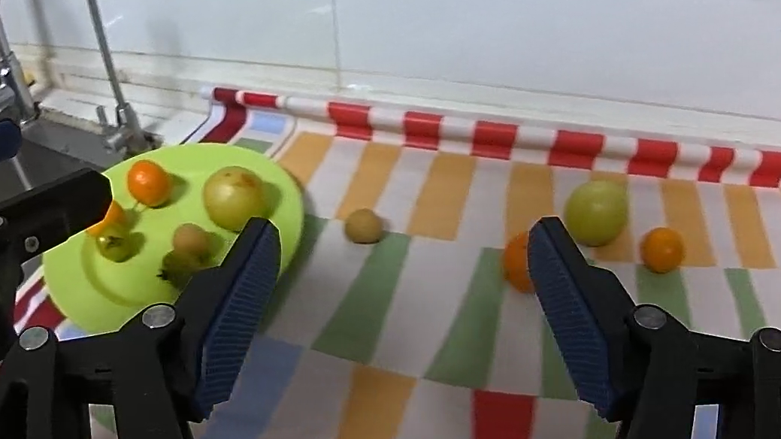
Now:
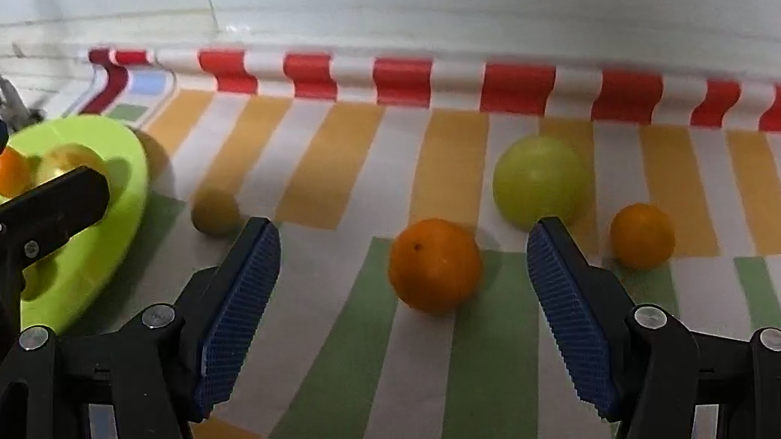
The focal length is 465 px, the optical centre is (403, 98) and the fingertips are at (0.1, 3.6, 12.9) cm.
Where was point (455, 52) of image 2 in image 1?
[533, 120]
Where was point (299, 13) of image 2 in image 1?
[415, 81]
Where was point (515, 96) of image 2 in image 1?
[573, 154]
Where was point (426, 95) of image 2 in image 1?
[508, 150]
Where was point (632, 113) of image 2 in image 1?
[655, 170]
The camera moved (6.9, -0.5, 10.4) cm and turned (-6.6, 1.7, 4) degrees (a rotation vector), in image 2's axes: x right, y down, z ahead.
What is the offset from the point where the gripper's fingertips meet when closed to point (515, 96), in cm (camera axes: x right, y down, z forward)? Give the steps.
Same point in image 1: (573, 154)
Lens distortion: too large to triangulate
Depth by eye ≈ 29.6 cm
Right of the camera ≈ 7.3 cm
Down from the camera ≈ -0.1 cm
From the fingertips = (right, down, depth) − fingertips = (7.3, -0.1, 29.6) − (0.1, 3.6, 12.9) = (7.2, -3.7, 16.7) cm
Is that point where the fingertips would close? no
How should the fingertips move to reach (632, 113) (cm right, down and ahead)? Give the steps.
Same point in image 1: (655, 170)
Lens distortion: too large to triangulate
Depth by eye ≈ 28.2 cm
Right of the camera ≈ 15.2 cm
Down from the camera ≈ 1.0 cm
From the fingertips = (right, down, depth) − fingertips = (15.2, 1.0, 28.2) − (0.1, 3.6, 12.9) = (15.1, -2.6, 15.3) cm
Is that point where the fingertips would close? no
